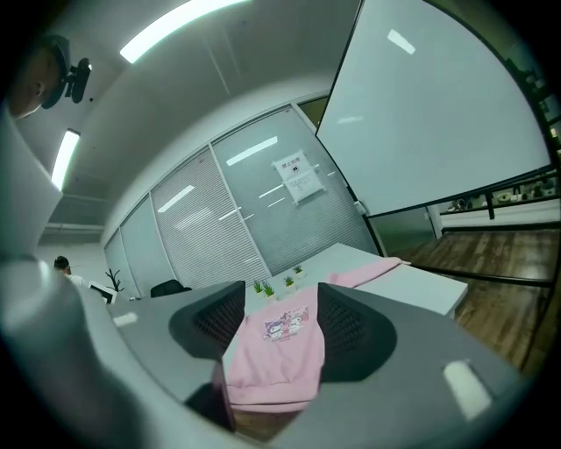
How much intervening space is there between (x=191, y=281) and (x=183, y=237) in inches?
20.45

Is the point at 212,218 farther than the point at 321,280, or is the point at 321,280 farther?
the point at 212,218

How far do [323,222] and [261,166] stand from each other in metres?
0.83

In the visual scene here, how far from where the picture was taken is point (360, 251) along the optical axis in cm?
69.2

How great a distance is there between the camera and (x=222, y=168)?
132.3cm

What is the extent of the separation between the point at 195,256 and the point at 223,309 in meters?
1.54

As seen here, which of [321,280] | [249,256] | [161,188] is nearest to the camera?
[321,280]

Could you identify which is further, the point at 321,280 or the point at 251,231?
the point at 251,231

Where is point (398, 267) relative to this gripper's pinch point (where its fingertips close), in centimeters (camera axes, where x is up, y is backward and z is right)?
(-12.2, -26.8, 43.9)

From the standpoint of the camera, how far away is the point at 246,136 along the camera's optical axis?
4.364 ft

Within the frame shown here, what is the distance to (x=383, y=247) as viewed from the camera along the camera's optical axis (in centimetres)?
113.4

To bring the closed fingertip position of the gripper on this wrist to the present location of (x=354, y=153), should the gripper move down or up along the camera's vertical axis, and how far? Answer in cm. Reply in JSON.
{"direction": "up", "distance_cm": 51.6}

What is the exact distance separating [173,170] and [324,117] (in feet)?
5.86

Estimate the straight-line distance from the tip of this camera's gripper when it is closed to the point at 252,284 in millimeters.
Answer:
1284

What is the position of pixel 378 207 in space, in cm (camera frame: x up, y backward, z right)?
(8.7, -84.2, 71.8)

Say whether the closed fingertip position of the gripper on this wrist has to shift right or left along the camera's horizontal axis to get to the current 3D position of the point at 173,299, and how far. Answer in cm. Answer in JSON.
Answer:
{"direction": "left", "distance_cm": 4.5}

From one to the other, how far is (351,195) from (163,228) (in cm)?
213.3

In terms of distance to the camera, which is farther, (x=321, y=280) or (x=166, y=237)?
(x=166, y=237)

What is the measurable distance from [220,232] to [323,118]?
1.40 metres

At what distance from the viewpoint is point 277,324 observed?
1.449 ft

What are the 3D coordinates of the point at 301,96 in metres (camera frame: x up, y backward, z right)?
(1.542, -1.306, 0.261)

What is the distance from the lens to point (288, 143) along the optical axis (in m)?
1.29

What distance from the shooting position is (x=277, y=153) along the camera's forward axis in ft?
4.24

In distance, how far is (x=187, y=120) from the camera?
4.657 feet

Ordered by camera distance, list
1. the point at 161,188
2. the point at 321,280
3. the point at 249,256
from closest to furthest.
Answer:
the point at 321,280
the point at 249,256
the point at 161,188

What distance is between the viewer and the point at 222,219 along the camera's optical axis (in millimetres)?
1280

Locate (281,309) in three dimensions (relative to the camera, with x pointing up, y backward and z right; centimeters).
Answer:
(-41.2, -53.9, 0.7)
